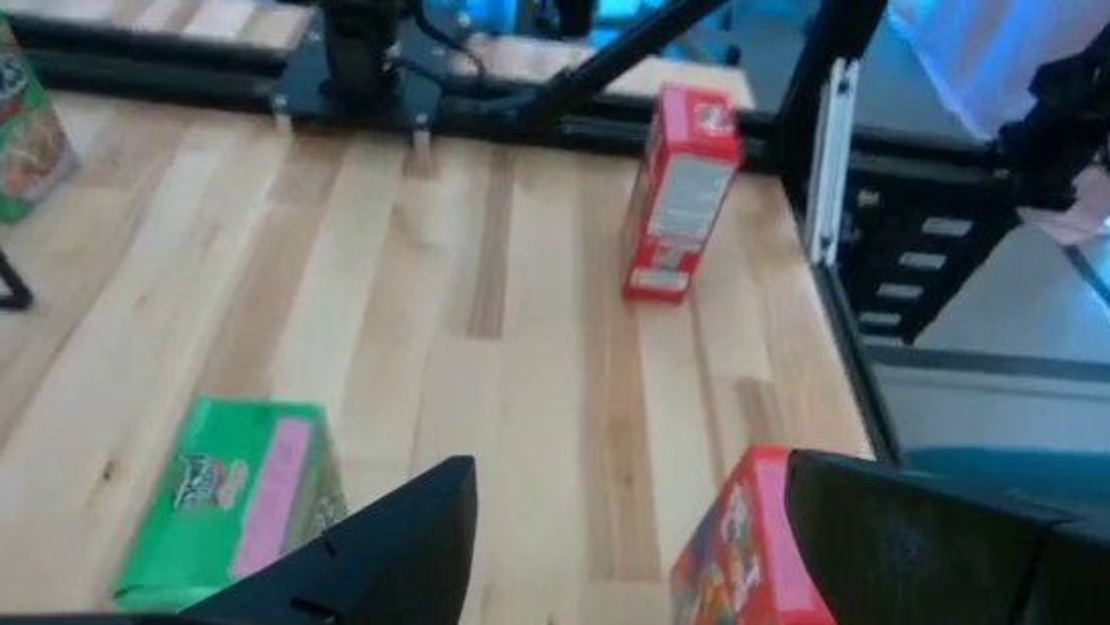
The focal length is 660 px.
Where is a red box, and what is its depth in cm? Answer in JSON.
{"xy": [692, 148], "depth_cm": 36.5}
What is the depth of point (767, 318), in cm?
46.7
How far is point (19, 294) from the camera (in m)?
0.37
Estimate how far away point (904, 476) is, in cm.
8.5
